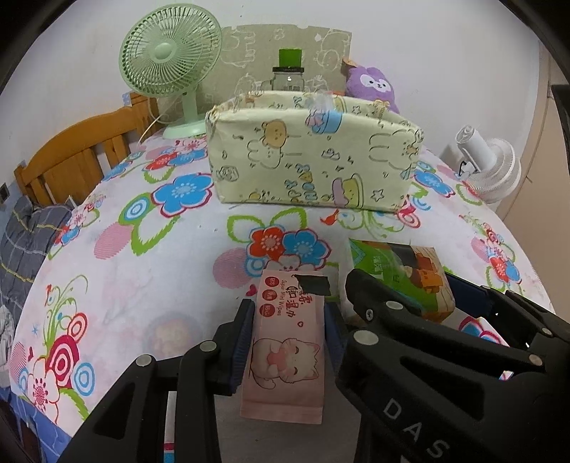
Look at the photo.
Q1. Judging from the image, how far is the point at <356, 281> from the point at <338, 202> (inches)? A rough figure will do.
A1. About 5 in.

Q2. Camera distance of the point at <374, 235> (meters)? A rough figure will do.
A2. Somewhere near 0.20 m.

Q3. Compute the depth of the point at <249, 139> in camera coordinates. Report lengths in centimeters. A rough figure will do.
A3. The depth is 16 cm.

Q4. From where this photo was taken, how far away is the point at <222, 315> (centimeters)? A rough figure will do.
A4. The point at <222, 315> sits about 14 cm away.

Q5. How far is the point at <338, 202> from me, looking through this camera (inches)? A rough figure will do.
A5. Looks like 8 in.

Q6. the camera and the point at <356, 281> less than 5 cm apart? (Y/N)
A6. N

